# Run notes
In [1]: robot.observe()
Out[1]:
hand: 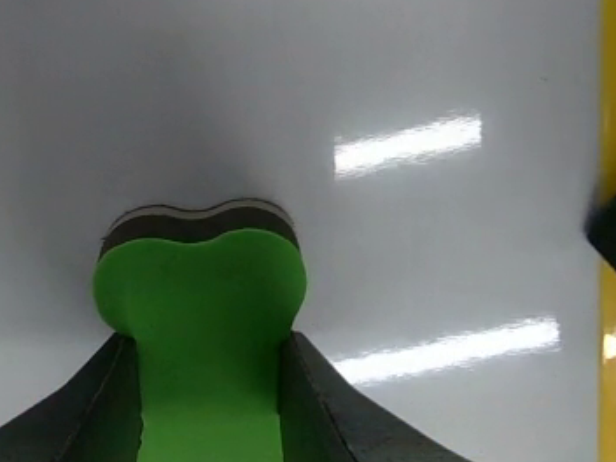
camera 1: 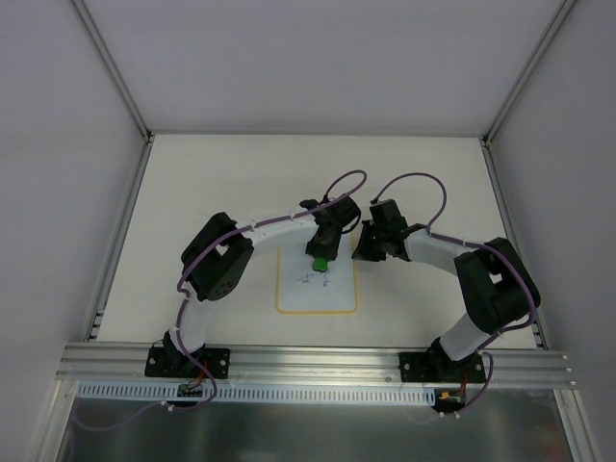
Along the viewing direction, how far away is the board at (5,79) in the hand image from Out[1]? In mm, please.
About 129 millimeters

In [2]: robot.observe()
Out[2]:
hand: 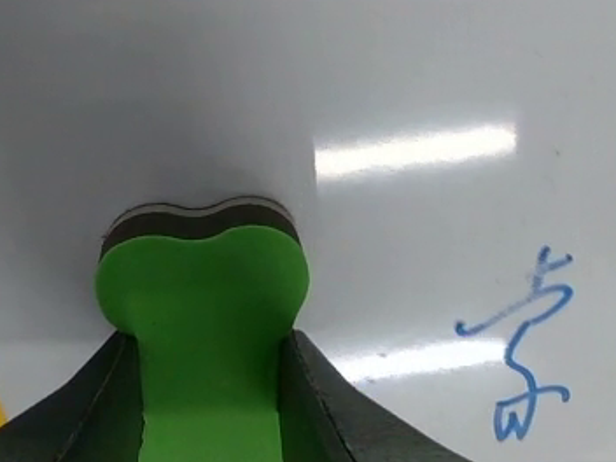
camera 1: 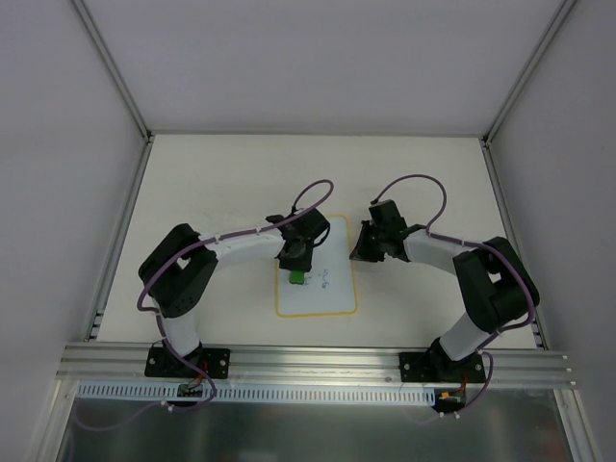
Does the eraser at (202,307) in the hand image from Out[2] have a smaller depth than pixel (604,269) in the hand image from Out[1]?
Yep

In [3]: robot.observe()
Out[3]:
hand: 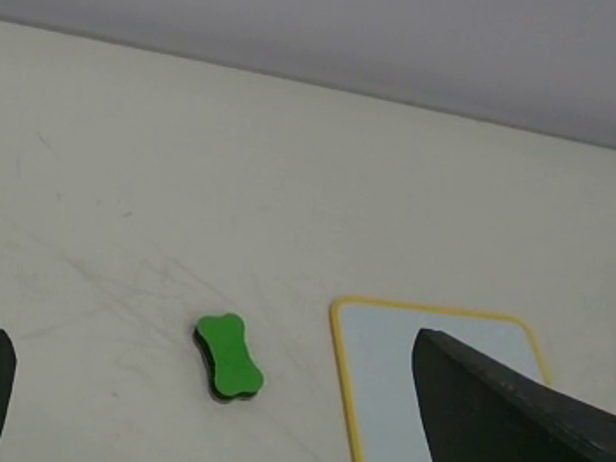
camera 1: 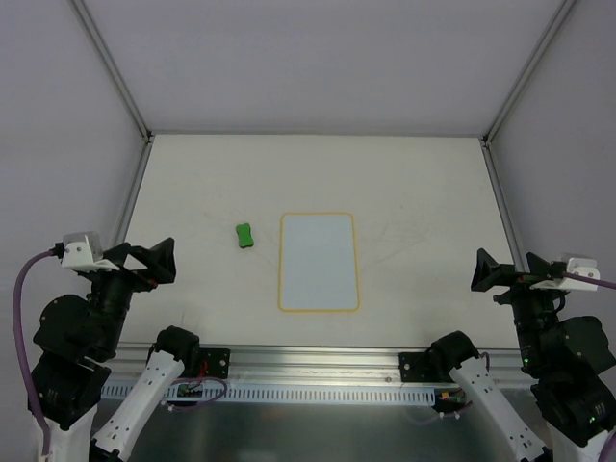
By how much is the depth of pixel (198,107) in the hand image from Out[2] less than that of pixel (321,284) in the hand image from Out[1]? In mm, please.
23 millimeters

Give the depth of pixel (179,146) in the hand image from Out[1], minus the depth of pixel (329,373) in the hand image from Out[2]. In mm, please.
25 millimeters

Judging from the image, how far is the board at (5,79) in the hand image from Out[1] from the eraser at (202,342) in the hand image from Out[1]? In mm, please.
About 65 millimeters

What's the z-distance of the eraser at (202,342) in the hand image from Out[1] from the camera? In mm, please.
About 136 millimeters

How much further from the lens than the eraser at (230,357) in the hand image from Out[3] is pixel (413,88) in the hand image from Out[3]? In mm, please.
About 353 millimeters

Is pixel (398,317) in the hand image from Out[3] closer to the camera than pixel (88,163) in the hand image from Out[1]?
Nope

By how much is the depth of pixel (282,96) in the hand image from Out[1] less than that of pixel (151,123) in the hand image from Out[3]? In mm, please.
573 millimeters

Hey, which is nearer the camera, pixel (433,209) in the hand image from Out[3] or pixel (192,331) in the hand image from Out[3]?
Pixel (192,331) in the hand image from Out[3]

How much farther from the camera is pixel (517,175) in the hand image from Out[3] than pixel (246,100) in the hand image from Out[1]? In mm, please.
732 millimeters

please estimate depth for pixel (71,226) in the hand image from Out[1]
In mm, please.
About 145 millimeters

